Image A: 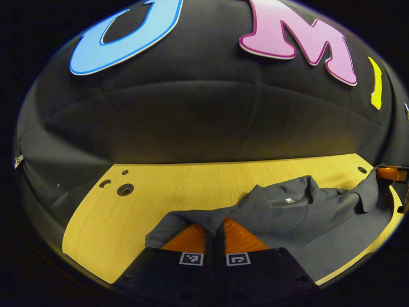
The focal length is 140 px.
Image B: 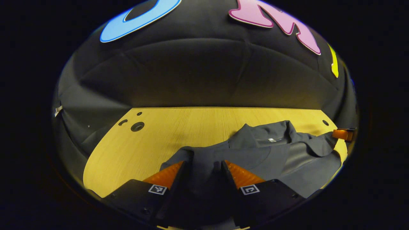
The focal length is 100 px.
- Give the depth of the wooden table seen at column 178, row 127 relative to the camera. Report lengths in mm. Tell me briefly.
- Roughly 285 millimetres.
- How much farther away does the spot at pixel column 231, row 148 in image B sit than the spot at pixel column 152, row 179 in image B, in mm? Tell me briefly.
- Around 127 millimetres deeper.
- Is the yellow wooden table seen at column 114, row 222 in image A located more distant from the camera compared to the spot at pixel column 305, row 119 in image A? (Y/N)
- N
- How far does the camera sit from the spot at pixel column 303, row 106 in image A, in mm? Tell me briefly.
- Around 232 millimetres.
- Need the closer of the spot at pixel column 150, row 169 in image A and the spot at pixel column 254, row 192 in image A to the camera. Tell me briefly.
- The spot at pixel column 254, row 192 in image A sits closer.
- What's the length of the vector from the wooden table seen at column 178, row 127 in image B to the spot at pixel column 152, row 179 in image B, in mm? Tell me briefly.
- Around 213 millimetres, point to point.
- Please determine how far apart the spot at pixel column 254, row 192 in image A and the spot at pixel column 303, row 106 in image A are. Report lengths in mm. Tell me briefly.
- Somewhere around 248 millimetres.
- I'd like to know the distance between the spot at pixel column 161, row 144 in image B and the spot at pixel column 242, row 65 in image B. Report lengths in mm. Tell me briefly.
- Somewhere around 308 millimetres.
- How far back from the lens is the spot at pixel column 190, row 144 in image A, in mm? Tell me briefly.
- Around 339 millimetres.
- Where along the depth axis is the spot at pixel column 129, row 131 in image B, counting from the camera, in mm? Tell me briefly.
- The depth is 277 millimetres.
